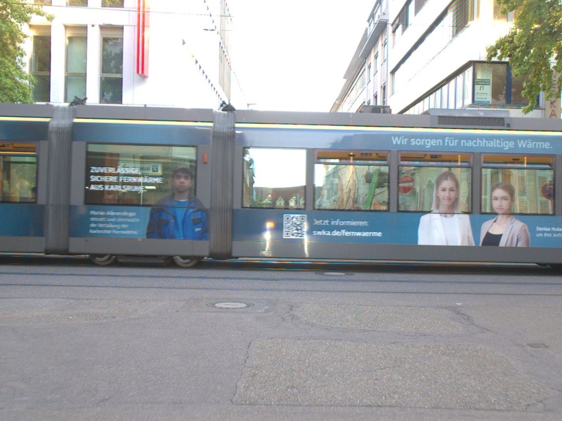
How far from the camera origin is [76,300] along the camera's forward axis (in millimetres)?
9536

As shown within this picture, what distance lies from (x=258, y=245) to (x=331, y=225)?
161cm

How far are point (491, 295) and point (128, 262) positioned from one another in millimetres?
7570

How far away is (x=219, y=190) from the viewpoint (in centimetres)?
1344

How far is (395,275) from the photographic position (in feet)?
43.5

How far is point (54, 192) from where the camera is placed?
1344 centimetres

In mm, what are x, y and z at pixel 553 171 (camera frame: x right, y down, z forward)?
(5862, -794, 13406)

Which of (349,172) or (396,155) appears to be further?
(349,172)

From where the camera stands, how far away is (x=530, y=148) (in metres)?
13.5

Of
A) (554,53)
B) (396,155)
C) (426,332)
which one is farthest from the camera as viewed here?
(554,53)

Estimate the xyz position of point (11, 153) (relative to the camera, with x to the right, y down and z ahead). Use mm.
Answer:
(-6606, -1348, 15788)

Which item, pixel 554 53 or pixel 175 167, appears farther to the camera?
pixel 554 53

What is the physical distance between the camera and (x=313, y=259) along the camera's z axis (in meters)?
13.5

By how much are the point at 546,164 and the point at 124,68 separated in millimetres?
15530

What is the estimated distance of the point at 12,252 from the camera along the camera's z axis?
44.2 feet

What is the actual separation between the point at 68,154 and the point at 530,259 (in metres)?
10.1

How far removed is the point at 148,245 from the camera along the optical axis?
13459 millimetres

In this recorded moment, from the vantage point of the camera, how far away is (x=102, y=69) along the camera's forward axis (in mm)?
24289

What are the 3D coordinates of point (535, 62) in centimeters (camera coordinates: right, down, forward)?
(781, -435, 1915)

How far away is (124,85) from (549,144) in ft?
52.5

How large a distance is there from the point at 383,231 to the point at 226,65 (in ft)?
109

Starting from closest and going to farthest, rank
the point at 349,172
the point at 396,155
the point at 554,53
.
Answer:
the point at 396,155, the point at 349,172, the point at 554,53
